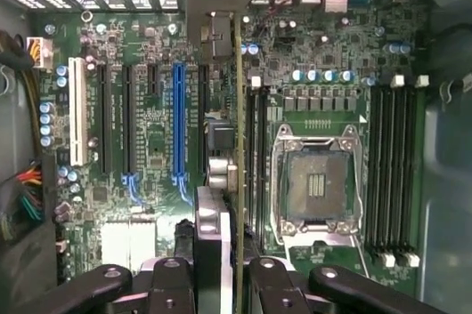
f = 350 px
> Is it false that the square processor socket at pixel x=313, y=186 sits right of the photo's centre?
no
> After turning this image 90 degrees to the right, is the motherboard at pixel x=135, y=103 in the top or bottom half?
top
